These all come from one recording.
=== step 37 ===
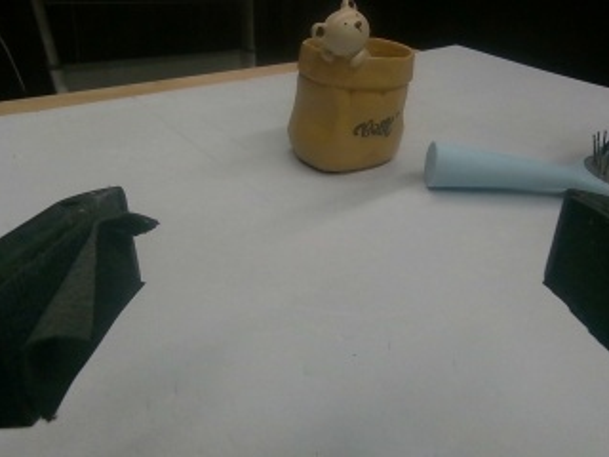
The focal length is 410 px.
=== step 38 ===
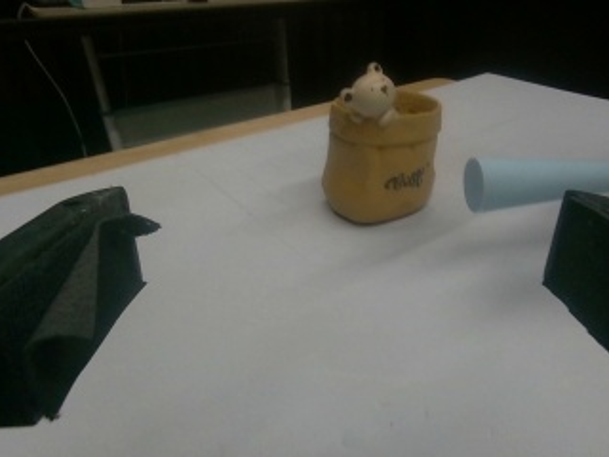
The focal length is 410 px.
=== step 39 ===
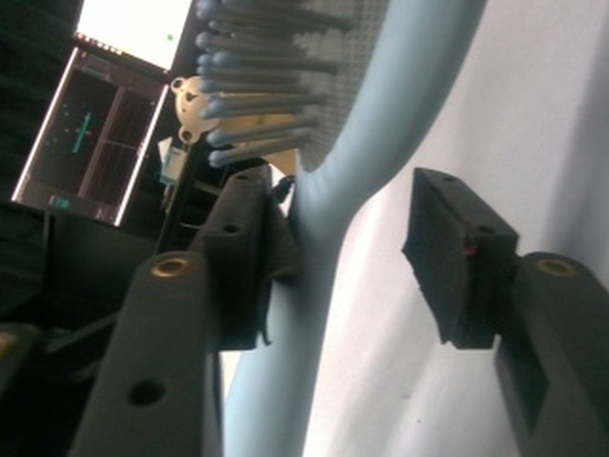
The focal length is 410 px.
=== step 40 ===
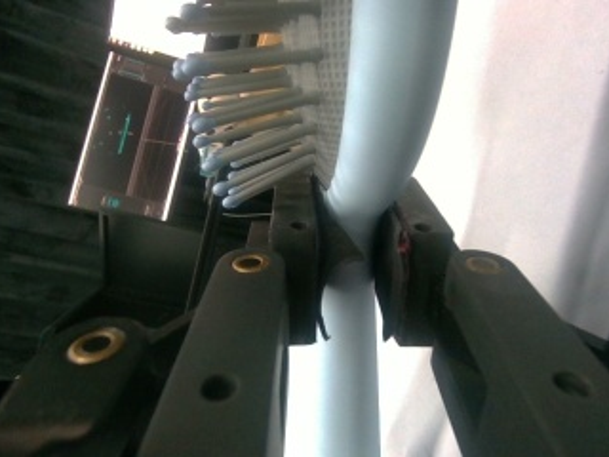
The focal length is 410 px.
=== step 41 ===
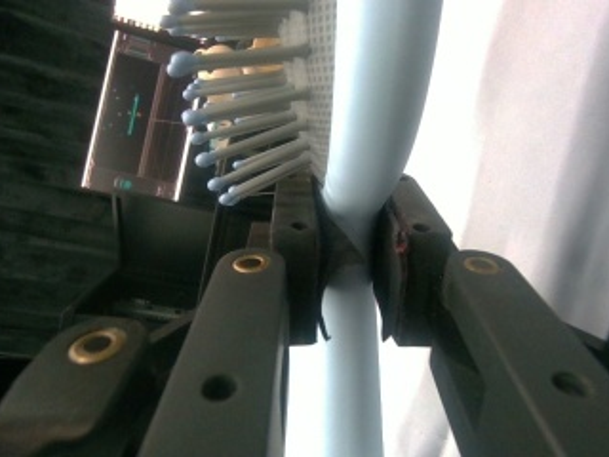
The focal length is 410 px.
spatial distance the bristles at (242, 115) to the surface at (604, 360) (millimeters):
110
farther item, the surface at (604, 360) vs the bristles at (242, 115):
bristles at (242, 115)
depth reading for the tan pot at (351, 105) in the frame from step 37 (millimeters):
370
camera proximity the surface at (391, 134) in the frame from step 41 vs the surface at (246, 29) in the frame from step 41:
surface at (391, 134) in the frame from step 41
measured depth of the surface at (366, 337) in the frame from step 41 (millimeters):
100
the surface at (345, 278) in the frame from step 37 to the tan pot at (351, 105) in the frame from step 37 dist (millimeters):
171
